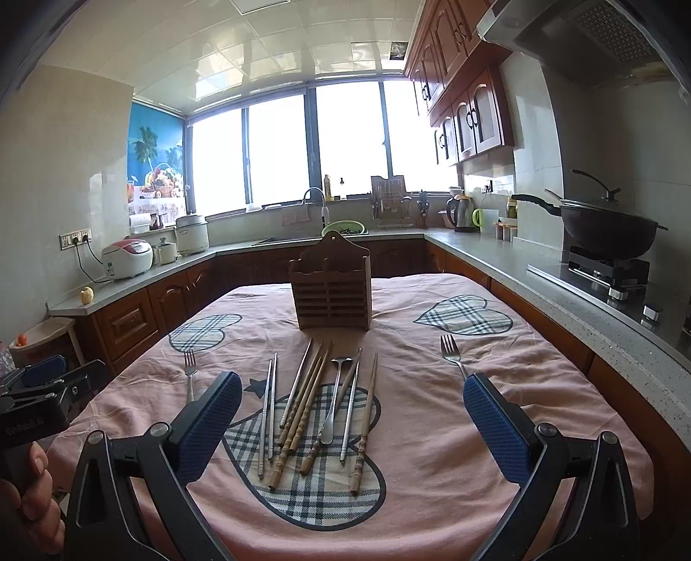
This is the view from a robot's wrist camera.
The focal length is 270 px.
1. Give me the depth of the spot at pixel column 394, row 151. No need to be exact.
I'd say 1.9 meters.
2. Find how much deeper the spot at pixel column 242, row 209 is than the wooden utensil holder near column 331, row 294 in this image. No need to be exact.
Around 1.6 meters deeper.
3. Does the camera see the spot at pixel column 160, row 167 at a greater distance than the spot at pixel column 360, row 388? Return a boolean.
true
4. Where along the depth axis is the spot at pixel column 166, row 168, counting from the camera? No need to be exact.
The depth is 1.7 meters.
